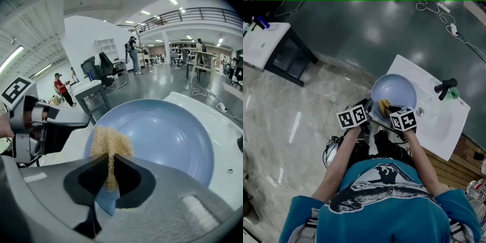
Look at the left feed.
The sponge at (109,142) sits 11.4 centimeters from the camera.
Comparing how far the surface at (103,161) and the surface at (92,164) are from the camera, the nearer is the surface at (92,164).
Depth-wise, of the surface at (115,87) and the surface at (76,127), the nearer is the surface at (76,127).
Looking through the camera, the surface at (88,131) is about 137.5 centimeters away.
